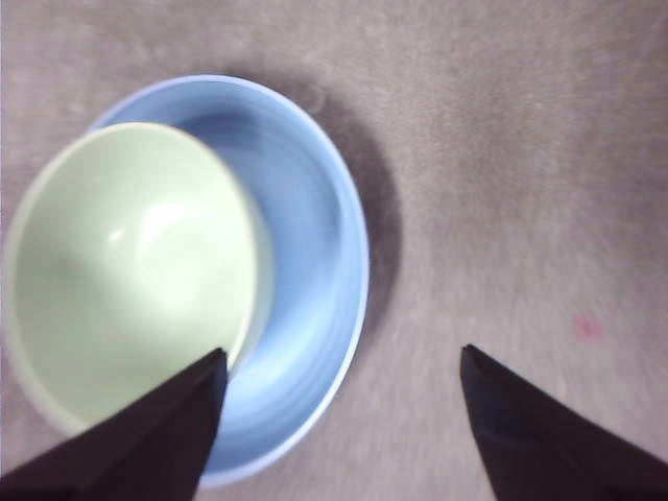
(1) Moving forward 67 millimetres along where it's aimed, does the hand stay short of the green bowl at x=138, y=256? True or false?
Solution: true
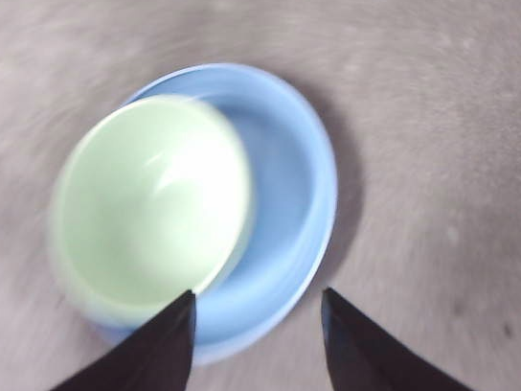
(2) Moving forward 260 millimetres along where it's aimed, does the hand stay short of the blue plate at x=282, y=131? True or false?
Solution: false
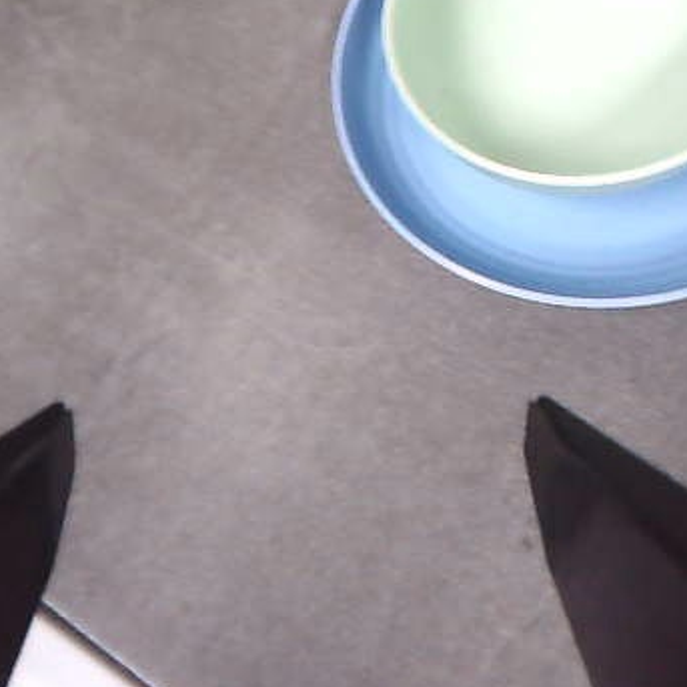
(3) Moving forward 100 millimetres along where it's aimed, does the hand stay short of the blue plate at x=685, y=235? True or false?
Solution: true
